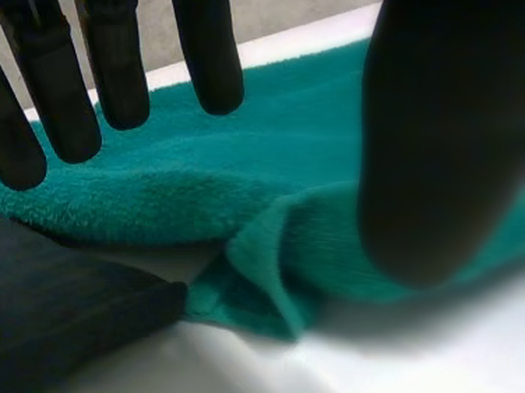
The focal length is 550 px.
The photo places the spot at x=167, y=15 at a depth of 730 mm.
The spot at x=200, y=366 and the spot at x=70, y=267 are 64 mm apart.
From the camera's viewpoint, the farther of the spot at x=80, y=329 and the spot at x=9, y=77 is the spot at x=9, y=77.
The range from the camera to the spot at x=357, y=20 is 788 mm.
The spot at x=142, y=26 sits 715 mm from the camera.
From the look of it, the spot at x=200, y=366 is 175 mm from the camera.
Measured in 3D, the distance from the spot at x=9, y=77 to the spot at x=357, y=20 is 469 mm.
